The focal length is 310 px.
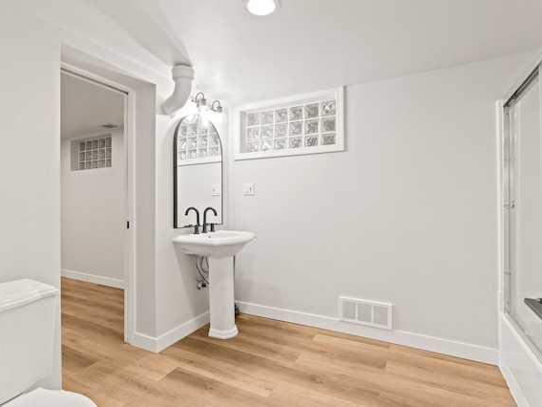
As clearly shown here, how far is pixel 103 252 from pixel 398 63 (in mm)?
4099

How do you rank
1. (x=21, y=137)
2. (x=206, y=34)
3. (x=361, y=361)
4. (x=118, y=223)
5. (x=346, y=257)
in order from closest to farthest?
1. (x=21, y=137)
2. (x=206, y=34)
3. (x=361, y=361)
4. (x=346, y=257)
5. (x=118, y=223)

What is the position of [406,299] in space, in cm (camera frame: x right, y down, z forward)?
(106, 75, 246)

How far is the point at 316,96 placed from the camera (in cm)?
279

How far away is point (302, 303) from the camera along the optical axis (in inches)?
111

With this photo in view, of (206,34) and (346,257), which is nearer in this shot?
(206,34)

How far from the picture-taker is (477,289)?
2244 mm

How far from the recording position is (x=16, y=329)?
1169 mm

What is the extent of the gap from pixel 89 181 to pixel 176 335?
2.97m

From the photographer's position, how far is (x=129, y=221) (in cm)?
238

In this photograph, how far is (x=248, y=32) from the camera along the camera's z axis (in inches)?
72.3

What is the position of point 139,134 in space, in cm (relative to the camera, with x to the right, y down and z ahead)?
(-103, -54, 235)

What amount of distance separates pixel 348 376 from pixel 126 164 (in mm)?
2216

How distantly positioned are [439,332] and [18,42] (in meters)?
3.18

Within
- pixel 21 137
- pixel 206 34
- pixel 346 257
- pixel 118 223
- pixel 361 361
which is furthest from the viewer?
pixel 118 223

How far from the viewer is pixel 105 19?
1632mm

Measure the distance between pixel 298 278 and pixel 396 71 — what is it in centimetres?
190

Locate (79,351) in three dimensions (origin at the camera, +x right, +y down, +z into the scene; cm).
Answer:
(-145, 111, 225)

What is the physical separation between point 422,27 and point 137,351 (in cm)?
287

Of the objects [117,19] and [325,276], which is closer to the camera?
[117,19]

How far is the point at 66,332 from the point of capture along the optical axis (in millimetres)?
2548

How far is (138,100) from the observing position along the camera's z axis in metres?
2.35

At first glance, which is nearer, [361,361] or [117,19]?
[117,19]
